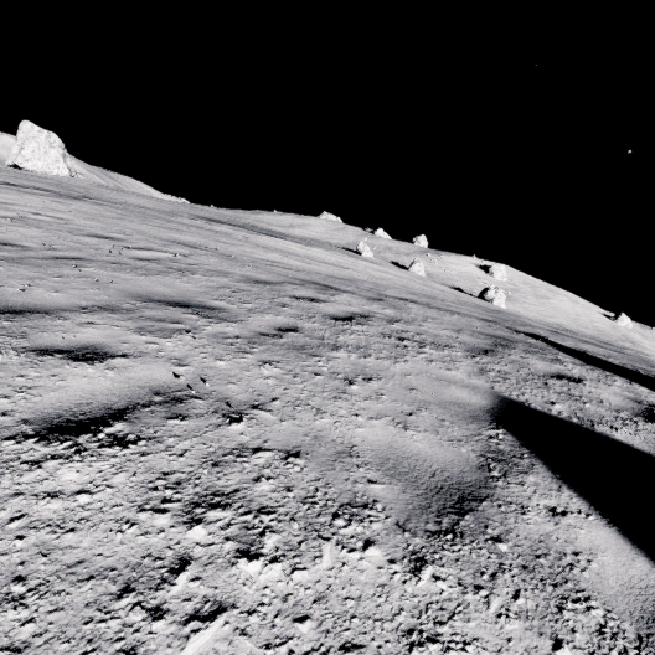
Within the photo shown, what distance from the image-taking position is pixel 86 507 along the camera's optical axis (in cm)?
188

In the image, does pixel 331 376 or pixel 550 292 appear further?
pixel 550 292

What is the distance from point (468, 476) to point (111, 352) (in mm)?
2928

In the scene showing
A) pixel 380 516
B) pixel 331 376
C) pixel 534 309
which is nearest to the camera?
pixel 380 516

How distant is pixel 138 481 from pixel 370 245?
77470 millimetres

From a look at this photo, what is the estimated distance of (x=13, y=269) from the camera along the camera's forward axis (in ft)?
17.0

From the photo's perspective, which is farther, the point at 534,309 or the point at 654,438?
the point at 534,309

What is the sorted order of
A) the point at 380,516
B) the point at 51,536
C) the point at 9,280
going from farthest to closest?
1. the point at 9,280
2. the point at 380,516
3. the point at 51,536

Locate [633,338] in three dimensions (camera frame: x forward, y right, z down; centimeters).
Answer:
(6219, 4894, 162)

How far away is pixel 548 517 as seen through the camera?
2420mm

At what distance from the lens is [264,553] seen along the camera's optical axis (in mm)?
1813

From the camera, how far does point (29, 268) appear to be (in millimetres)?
5383

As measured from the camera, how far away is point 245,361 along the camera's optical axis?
12.4ft

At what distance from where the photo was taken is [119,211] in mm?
14357

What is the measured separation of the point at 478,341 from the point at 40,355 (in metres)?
5.86

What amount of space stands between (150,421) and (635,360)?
12.2m

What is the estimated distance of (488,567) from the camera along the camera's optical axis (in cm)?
196

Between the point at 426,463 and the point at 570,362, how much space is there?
16.8 ft

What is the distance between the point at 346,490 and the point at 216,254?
8.41m

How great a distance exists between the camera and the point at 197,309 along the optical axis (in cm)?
504

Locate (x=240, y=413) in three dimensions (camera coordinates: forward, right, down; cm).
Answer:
(285, -61, 60)

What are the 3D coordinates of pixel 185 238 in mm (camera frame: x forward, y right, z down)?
(11461, -4082, -2578)

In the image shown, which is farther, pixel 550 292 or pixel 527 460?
pixel 550 292
